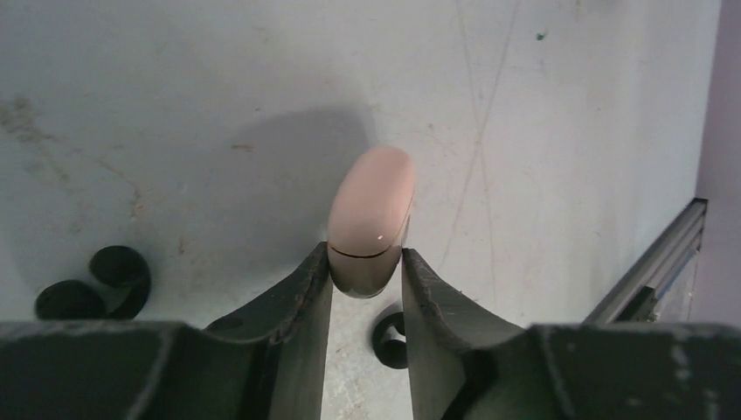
fingers to the pink pebble-shaped charging case at pixel [371, 206] how far
I need it in centimetres.
=> 4
